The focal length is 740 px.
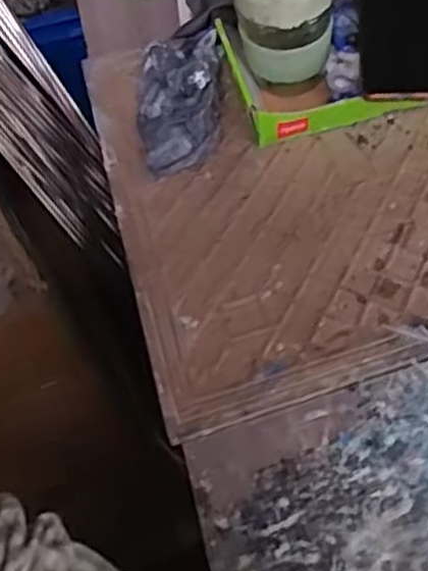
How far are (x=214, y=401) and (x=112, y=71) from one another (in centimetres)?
33.8

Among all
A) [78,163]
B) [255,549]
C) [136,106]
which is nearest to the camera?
[255,549]

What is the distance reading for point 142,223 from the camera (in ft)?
1.98

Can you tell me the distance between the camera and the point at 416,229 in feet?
1.83

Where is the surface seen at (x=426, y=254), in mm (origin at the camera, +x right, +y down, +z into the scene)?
(161, -23, 548)

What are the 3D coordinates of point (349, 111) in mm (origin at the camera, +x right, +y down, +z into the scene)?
(112, -144, 593)

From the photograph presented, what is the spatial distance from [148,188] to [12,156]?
0.33 m

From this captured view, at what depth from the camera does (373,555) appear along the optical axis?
0.45 metres

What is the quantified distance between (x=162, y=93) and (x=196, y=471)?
31.9 cm

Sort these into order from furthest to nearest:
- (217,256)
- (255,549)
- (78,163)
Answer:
(78,163)
(217,256)
(255,549)

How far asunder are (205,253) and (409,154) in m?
0.19

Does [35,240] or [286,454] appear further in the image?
[35,240]

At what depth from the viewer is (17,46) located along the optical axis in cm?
84.5

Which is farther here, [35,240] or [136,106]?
[35,240]

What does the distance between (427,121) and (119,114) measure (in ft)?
0.90

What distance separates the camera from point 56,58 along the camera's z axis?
104.2 cm

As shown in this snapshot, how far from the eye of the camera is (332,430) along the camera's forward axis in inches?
19.35

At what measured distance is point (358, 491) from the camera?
470 millimetres

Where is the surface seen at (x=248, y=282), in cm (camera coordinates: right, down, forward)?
(2.6, -0.3, 55.3)

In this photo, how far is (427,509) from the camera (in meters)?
0.46

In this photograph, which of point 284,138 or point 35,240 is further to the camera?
point 35,240

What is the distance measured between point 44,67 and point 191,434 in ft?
1.76

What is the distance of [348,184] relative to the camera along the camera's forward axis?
0.59m
